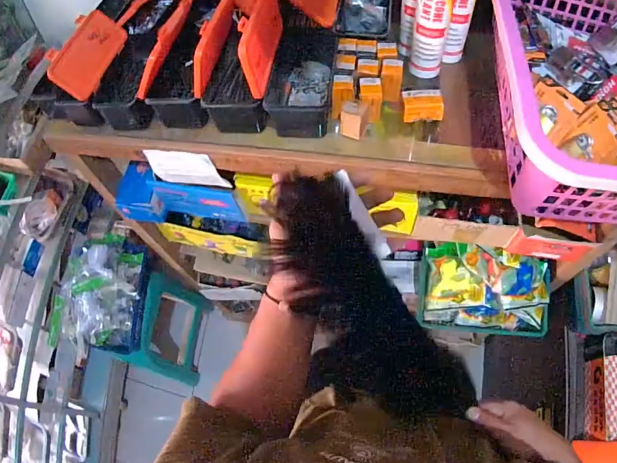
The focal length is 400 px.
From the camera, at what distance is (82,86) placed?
461 millimetres

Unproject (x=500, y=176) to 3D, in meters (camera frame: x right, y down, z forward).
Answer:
(0.242, -0.066, 0.456)

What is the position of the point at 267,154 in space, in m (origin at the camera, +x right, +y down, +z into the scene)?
(-0.054, -0.098, 0.508)

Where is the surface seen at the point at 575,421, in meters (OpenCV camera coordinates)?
(0.565, 0.457, 0.667)

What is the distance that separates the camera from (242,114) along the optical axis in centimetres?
47.6

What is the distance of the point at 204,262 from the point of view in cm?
102.1

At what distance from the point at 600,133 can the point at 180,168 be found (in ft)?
1.88

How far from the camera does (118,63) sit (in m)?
0.52

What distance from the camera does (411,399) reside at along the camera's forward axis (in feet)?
1.29

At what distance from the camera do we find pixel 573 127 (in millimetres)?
408

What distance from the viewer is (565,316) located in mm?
772

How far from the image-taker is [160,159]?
540mm

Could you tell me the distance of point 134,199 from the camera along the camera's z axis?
2.428ft

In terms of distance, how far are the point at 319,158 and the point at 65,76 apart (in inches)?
14.77

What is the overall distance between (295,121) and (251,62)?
4.04 inches
